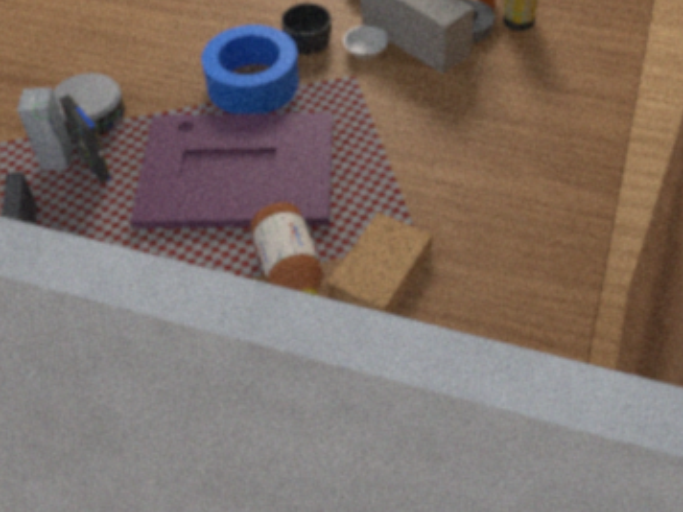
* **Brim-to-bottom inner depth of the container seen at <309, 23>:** 31 mm
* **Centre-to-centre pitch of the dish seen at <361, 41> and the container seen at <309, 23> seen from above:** 79 mm
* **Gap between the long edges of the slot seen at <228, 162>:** 44 mm
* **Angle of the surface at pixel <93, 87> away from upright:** 90 degrees
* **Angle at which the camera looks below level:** 52 degrees
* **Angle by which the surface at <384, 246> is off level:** 0 degrees
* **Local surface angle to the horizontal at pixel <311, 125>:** 0 degrees
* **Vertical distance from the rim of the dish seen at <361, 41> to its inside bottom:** 14 mm
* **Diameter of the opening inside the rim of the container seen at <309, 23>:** 63 mm
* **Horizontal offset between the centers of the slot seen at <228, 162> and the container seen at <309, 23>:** 245 mm
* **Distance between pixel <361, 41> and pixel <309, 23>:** 77 mm
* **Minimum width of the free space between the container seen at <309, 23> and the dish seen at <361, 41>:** 19 mm
